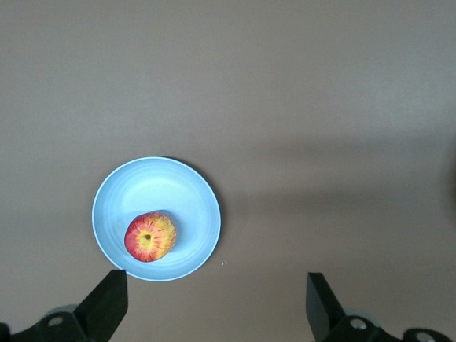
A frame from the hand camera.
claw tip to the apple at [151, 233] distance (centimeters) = 29.0
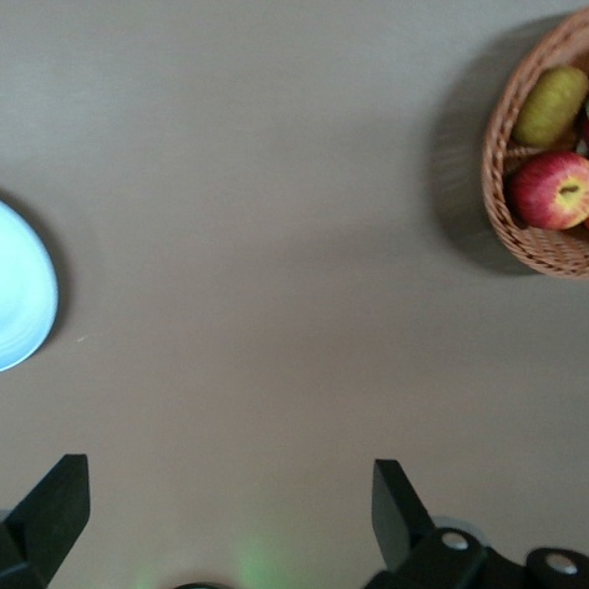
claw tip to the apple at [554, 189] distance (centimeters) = 40.6
